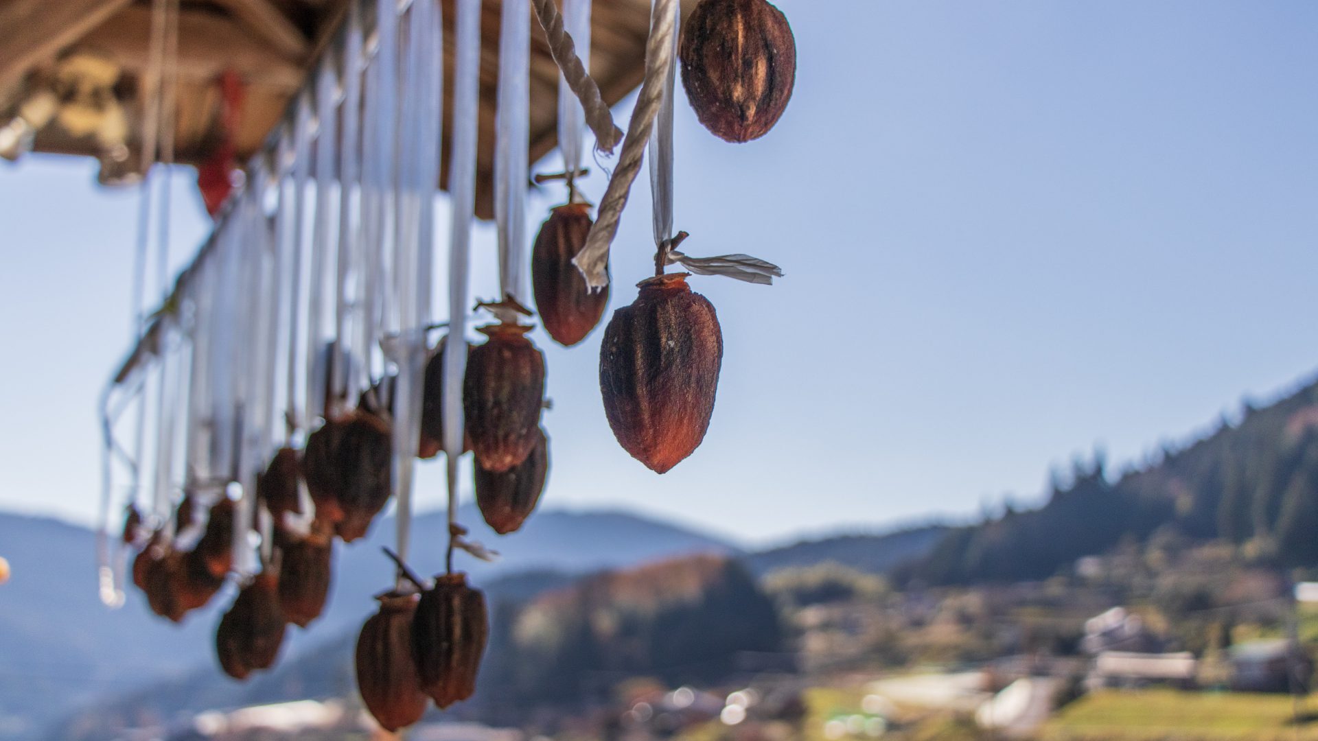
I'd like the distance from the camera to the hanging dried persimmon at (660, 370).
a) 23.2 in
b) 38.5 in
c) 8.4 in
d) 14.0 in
a
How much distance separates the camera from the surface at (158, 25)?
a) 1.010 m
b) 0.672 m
b
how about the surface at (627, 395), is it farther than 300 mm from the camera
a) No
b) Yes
b
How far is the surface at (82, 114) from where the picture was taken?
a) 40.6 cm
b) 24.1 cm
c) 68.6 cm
c
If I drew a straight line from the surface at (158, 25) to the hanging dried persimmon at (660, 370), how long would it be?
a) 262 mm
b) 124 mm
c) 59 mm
a
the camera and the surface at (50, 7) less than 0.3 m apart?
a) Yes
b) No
b
